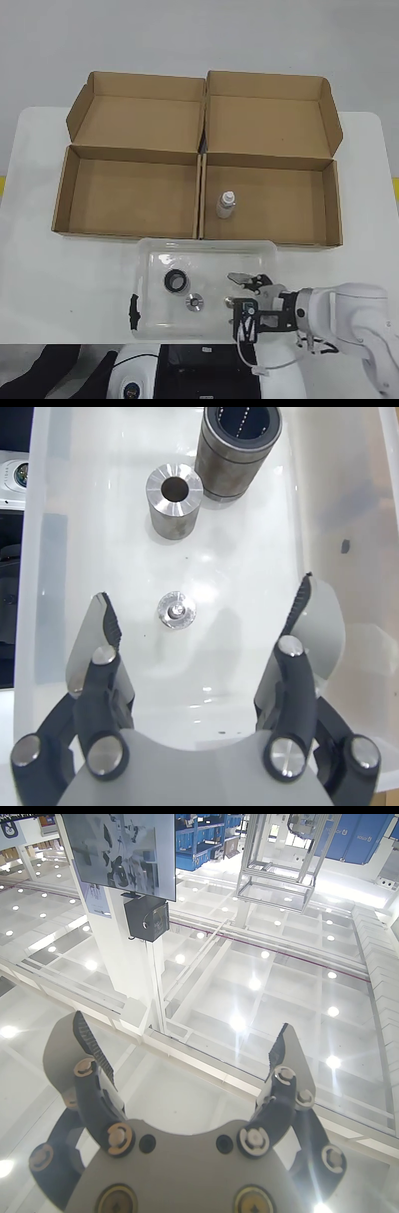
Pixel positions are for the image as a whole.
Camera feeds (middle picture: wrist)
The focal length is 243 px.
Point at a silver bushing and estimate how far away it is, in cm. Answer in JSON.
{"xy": [174, 506], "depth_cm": 15.9}
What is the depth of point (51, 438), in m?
0.11
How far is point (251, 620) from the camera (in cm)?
21.1
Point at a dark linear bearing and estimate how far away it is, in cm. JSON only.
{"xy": [237, 440], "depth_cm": 14.8}
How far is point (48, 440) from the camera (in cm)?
10.9
